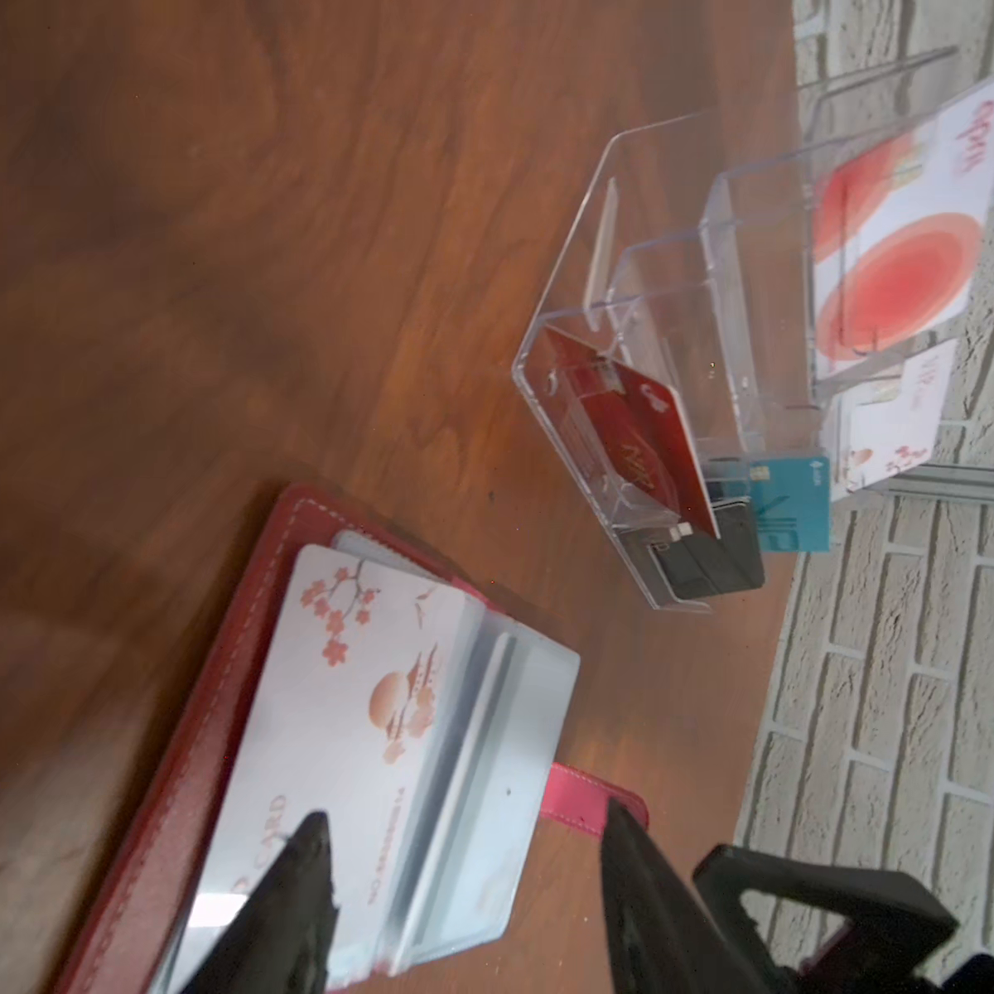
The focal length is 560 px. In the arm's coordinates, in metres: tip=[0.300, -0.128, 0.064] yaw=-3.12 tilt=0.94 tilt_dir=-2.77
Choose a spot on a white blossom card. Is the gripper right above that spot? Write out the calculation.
White blossom card: at (344, 689)
Spot straight below the gripper: (303, 745)
Error right in the picture ≈ 0.011 m
Error up in the picture ≈ 0.008 m
Picture right, in the arm's axes = (cos(yaw), sin(yaw)) = (cos(-3.12), sin(-3.12)) = (-1.000, -0.022)
Picture up, in the arm's axes = (-sin(yaw), cos(yaw)) = (0.022, -1.000)
Move = error right × picture right + error up × picture up = 0.011 × (-1.000, -0.022) + 0.008 × (0.022, -1.000) = (-0.011, -0.008) m
Goal = tip + move = (0.300, -0.128) + (-0.011, -0.008) = (0.289, -0.136) m
Distance to move = √((-0.011)² + (-0.008)²) = 0.014 m
Lined up (within 0.02 m)? 0.014 < 0.02, so yes
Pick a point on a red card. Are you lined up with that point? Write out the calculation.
Red card: at (628, 440)
Spot straight below the gripper: (303, 745)
Error right in the picture ≈ 0.122 m
Error up in the picture ≈ 0.056 m
Picture right, in the arm's axes = (cos(yaw), sin(yaw)) = (cos(-3.12), sin(-3.12)) = (-1.000, -0.022)
Picture up, in the arm's axes = (-sin(yaw), cos(yaw)) = (0.022, -1.000)
Move = error right × picture right + error up × picture up = 0.122 × (-1.000, -0.022) + 0.056 × (0.022, -1.000) = (-0.121, -0.059) m
Goal = tip + move = (0.300, -0.128) + (-0.121, -0.059) = (0.179, -0.187) m
Distance to move = √((-0.121)² + (-0.059)²) = 0.135 m
Lined up (within 0.02 m)? 0.135 ≥ 0.02, so no
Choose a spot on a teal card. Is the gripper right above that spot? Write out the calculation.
Teal card: at (794, 508)
Spot straight below the gripper: (303, 745)
Error right in the picture ≈ 0.233 m
Error up in the picture ≈ 0.023 m
Picture right, in the arm's axes = (cos(yaw), sin(yaw)) = (cos(-3.12), sin(-3.12)) = (-1.000, -0.022)
Picture up, in the arm's axes = (-sin(yaw), cos(yaw)) = (0.022, -1.000)
Move = error right × picture right + error up × picture up = 0.233 × (-1.000, -0.022) + 0.023 × (0.022, -1.000) = (-0.232, -0.028) m
Goal = tip + move = (0.300, -0.128) + (-0.232, -0.028) = (0.068, -0.156) m
Distance to move = √((-0.232)² + (-0.028)²) = 0.234 m
Lined up (within 0.02 m)? 0.234 ≥ 0.02, so no
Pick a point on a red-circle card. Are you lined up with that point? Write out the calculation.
Red-circle card: at (893, 258)
Spot straight below the gripper: (303, 745)
Error right in the picture ≈ 0.183 m
Error up in the picture ≈ 0.114 m
Picture right, in the arm's axes = (cos(yaw), sin(yaw)) = (cos(-3.12), sin(-3.12)) = (-1.000, -0.022)
Picture up, in the arm's axes = (-sin(yaw), cos(yaw)) = (0.022, -1.000)
Move = error right × picture right + error up × picture up = 0.183 × (-1.000, -0.022) + 0.114 × (0.022, -1.000) = (-0.180, -0.118) m
Goal = tip + move = (0.300, -0.128) + (-0.180, -0.118) = (0.120, -0.246) m
Distance to move = √((-0.180)² + (-0.118)²) = 0.215 m
Lined up (within 0.02 m)? 0.215 ≥ 0.02, so no
